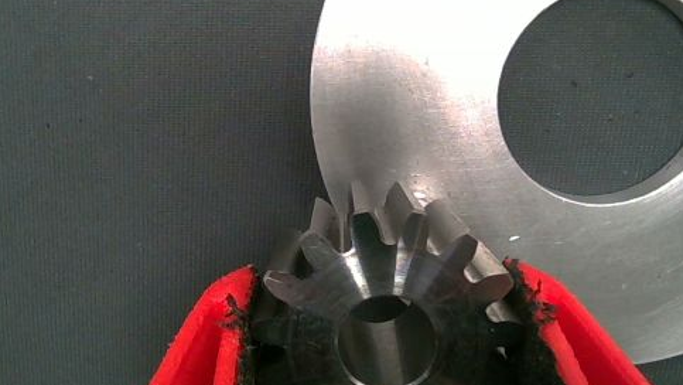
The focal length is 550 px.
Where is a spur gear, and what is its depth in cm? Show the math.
Pixel: (392, 323)
Opposite edges: (267, 288), (490, 364)
Size in pixels = √((490 − 267)² + (364 − 288)²) = 236 px
Real size ≈ 3.6 cm
Distance = focal length × real size ÷ size in pixels = 550 × 3.6 ÷ 236 = 8.4 cm
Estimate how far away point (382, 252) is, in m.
0.082
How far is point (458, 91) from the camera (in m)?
0.127
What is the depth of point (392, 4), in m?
0.124
